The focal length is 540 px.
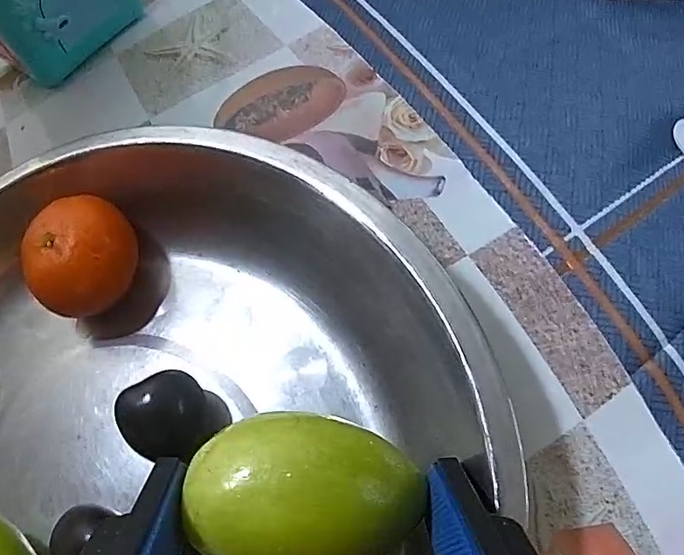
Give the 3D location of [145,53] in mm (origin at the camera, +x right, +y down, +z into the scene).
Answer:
(-92, -110, 231)

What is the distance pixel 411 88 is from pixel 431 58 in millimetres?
20

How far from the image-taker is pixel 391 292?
13.7 centimetres

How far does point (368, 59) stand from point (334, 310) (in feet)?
0.375

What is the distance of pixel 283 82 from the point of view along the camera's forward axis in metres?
0.207

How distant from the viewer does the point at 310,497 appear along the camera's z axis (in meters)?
0.095

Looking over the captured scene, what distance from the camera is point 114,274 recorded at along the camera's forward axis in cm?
15.4

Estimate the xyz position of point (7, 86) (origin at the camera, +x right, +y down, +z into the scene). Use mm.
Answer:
(-180, -111, 240)

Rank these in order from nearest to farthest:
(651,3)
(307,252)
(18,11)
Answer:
(307,252)
(18,11)
(651,3)

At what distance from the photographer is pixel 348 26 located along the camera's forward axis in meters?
0.220

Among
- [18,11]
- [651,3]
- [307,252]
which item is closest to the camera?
[307,252]

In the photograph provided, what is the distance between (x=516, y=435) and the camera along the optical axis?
111 millimetres

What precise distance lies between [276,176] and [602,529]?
0.136m

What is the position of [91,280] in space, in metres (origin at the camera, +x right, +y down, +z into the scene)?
(-0.075, 0.000, 0.149)

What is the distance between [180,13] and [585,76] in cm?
19.4

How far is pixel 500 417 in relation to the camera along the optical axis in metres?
0.113

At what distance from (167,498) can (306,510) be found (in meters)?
0.028

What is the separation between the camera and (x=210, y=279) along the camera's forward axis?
0.559 feet

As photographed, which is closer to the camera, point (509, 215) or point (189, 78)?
point (509, 215)

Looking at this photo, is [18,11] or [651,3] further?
[651,3]

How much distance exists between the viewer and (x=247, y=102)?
0.205 metres

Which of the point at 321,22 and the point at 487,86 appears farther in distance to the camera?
the point at 321,22

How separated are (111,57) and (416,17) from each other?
14.7cm
